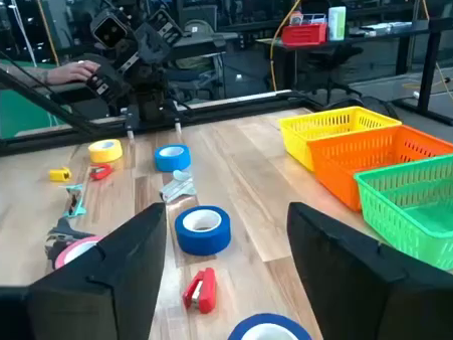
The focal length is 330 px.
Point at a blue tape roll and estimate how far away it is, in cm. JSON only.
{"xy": [202, 224], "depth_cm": 36.8}
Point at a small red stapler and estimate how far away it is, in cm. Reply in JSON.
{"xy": [200, 291], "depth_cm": 28.5}
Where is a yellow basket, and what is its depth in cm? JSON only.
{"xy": [333, 123], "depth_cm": 57.4}
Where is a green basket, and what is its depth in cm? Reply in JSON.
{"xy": [439, 200], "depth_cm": 37.7}
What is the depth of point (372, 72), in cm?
343.2
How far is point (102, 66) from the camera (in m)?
0.552
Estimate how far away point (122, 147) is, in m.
0.658
